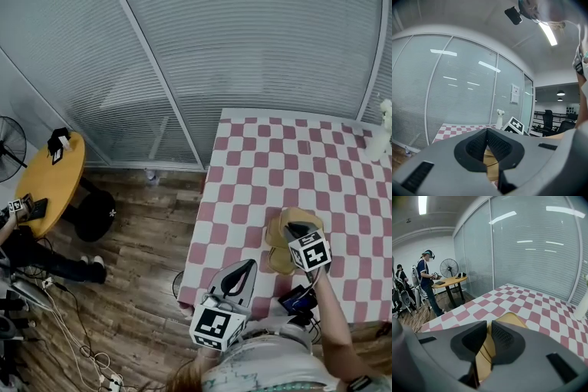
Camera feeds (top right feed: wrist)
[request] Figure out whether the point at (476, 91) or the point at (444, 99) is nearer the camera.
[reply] point at (444, 99)
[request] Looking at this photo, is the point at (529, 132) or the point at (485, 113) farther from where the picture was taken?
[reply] point at (529, 132)
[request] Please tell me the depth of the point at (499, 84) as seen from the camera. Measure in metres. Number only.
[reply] 1.187
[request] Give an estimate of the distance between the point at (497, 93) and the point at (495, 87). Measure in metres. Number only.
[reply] 0.119
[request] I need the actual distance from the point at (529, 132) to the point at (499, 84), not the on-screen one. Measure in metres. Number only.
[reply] 2.354
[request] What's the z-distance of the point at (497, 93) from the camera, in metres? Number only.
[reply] 1.154
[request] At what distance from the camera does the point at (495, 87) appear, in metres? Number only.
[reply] 1.137
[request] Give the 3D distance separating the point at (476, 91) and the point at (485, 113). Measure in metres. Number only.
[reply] 0.420
